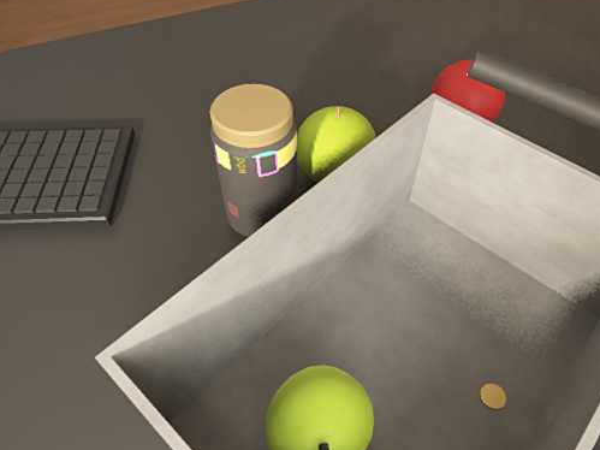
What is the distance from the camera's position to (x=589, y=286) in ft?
1.194

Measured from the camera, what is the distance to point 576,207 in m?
0.333

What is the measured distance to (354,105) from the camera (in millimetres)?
558

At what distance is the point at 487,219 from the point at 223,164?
22.6cm

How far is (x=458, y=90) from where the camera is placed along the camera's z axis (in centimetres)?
47.8

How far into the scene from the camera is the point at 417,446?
31.6 centimetres

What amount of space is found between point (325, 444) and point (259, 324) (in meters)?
0.114

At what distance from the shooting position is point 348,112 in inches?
17.17

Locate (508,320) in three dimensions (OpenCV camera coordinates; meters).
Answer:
(0.168, 0.077, 0.375)

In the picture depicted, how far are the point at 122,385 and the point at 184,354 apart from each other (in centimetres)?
6.5

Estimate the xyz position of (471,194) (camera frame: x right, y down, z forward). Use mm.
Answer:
(145, -26, 396)

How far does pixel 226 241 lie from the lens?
1.418 feet

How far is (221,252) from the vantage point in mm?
425

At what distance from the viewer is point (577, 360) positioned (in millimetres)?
344

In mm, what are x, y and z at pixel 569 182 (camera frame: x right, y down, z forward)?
(189, -30, 326)

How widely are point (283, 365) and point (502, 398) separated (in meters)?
0.161
